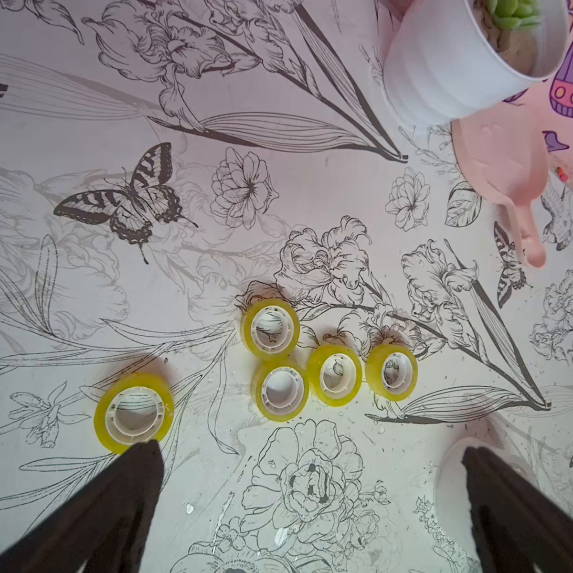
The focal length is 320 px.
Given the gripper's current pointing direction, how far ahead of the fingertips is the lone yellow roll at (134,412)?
~103 millimetres
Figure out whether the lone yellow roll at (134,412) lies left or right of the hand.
Left
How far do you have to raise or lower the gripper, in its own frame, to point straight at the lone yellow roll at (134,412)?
Down 93 millimetres
